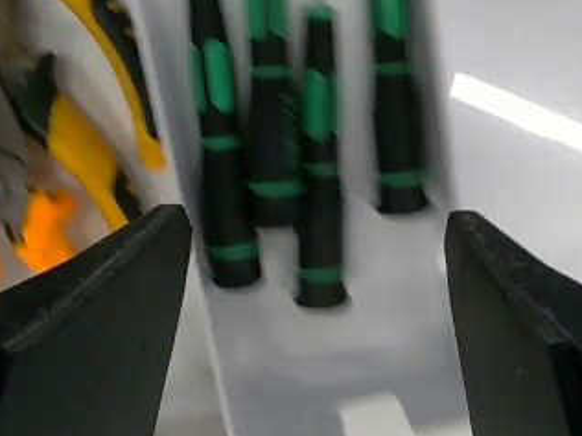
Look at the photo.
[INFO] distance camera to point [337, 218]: 0.233 meters.
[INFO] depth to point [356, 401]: 0.268 meters.
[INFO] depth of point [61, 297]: 0.098 meters.
